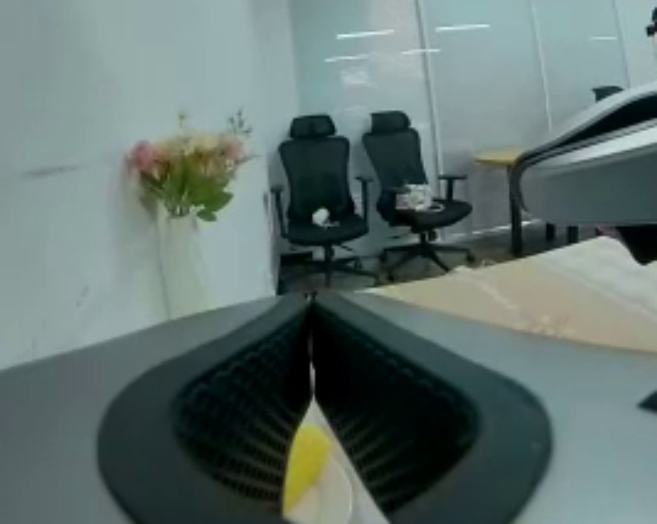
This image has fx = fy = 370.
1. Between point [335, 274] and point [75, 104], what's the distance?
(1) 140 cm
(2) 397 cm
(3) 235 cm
3
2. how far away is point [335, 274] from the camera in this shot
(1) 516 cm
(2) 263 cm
2
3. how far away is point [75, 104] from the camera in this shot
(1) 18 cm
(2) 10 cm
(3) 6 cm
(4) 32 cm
4
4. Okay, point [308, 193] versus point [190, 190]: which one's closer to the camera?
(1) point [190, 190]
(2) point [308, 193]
1
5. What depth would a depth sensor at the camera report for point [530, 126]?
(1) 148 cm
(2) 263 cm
2
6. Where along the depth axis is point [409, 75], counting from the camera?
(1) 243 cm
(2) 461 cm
1
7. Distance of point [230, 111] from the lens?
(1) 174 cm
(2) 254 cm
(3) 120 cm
3
